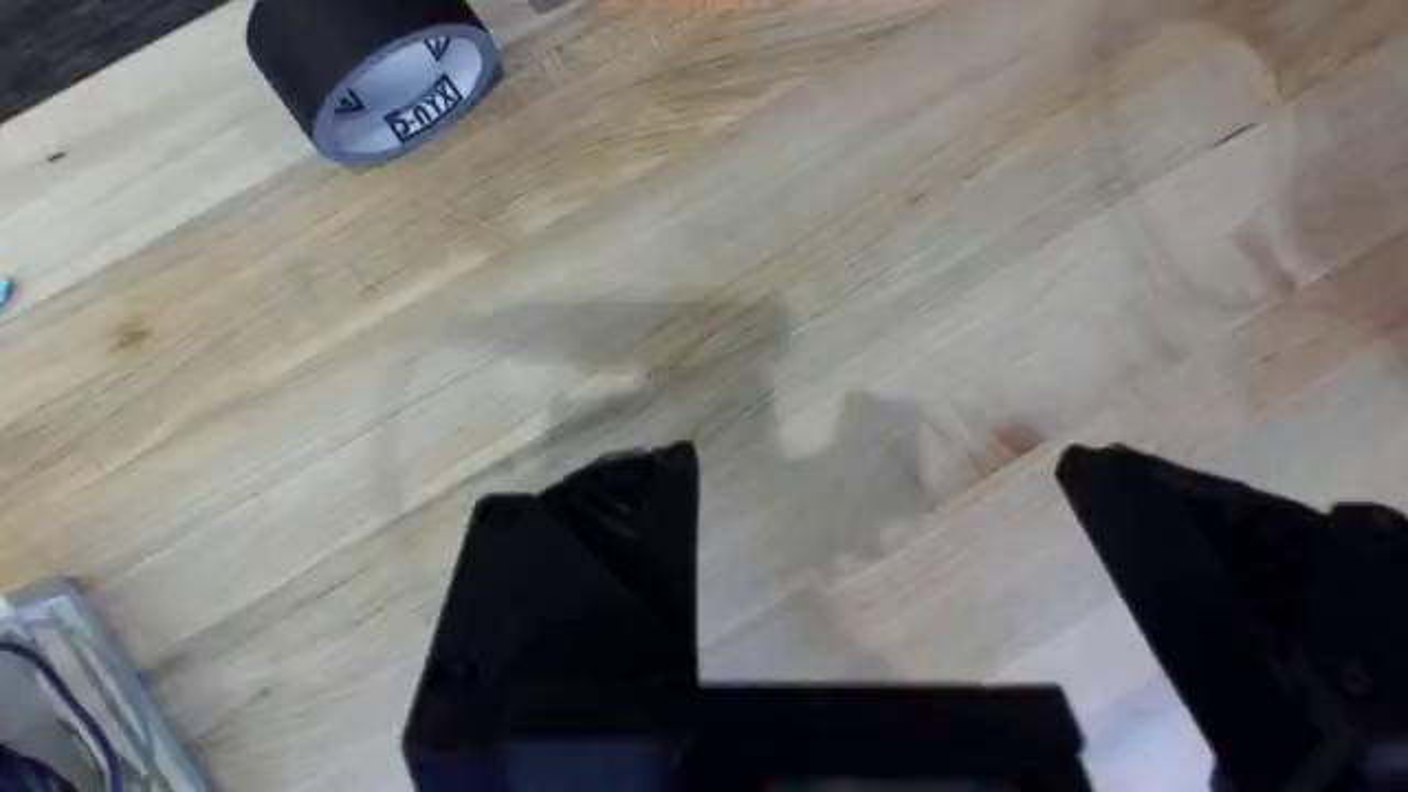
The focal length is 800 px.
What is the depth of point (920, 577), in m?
0.42
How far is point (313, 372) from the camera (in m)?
0.41
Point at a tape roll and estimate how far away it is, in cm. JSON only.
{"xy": [392, 95], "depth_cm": 39.9}
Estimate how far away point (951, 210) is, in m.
0.42
